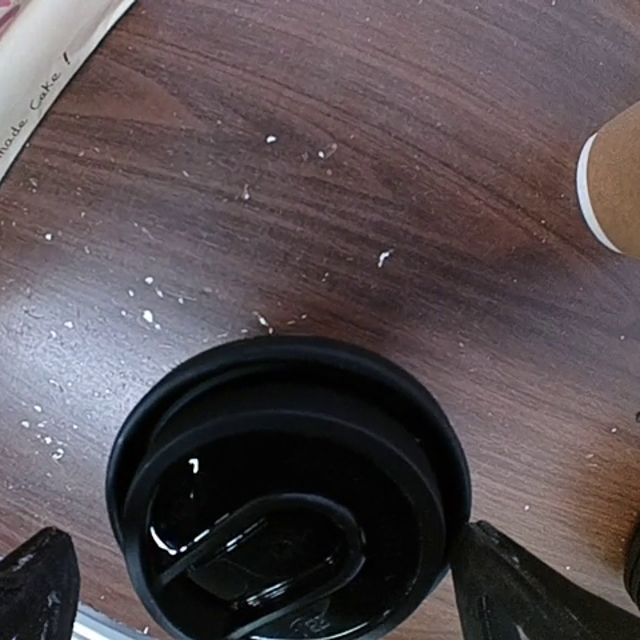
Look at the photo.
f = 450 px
In the left-right direction, how far is the black lid from the fingers?
0.5 cm to the right
Find the depth of the black lid.
8.7 cm
